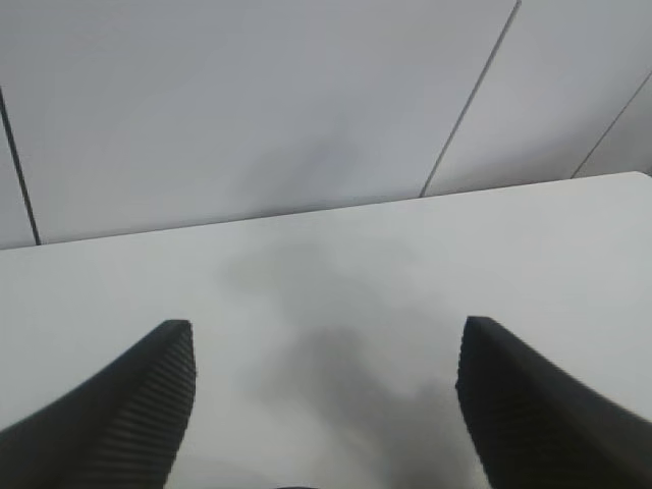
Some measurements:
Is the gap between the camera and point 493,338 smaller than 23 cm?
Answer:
yes
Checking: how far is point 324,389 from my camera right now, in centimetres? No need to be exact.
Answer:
40 cm
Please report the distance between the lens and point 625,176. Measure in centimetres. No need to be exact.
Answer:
70 cm
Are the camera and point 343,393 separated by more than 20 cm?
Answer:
yes
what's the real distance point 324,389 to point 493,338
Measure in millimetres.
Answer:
314 mm
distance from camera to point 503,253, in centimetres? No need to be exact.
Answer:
55 cm
